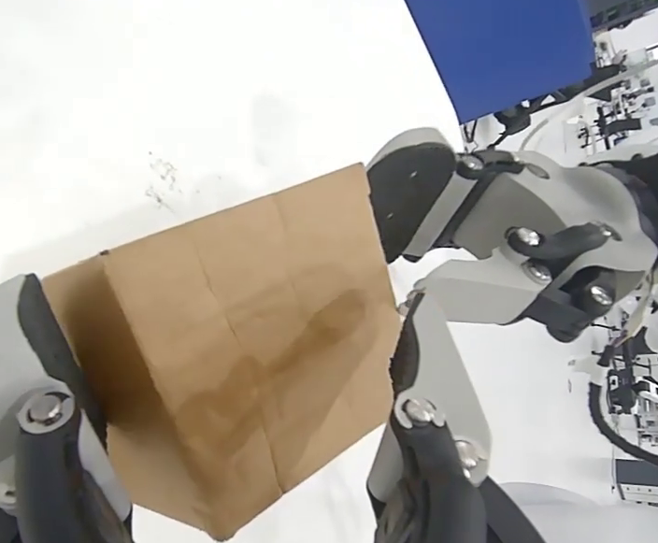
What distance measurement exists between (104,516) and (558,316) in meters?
0.162

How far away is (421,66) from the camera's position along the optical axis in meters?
0.516

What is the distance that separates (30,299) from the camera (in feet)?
0.294

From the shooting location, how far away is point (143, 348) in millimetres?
97

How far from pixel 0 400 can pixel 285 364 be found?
0.237 feet

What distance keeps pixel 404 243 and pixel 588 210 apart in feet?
0.243

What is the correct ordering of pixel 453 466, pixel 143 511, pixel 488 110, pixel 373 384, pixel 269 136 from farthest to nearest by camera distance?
pixel 488 110 → pixel 269 136 → pixel 143 511 → pixel 373 384 → pixel 453 466

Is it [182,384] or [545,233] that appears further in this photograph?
[545,233]

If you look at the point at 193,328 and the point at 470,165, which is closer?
the point at 193,328

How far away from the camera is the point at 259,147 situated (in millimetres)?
271

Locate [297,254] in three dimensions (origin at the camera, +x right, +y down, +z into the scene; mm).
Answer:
(-9, -5, 131)

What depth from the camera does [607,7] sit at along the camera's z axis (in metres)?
4.495

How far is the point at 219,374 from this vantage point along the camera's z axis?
0.362 feet

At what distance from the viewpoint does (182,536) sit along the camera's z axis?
181 mm

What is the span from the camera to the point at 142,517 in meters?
0.168

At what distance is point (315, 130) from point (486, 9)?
891 millimetres

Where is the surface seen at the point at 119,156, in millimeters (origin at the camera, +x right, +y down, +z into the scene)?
(-92, -51, 190)

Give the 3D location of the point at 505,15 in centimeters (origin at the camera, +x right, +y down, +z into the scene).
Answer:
(36.8, -53.8, 101.1)

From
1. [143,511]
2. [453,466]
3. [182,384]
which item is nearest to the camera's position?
[453,466]

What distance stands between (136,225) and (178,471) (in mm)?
121

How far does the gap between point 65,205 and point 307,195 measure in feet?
0.339

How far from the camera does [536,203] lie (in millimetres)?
187
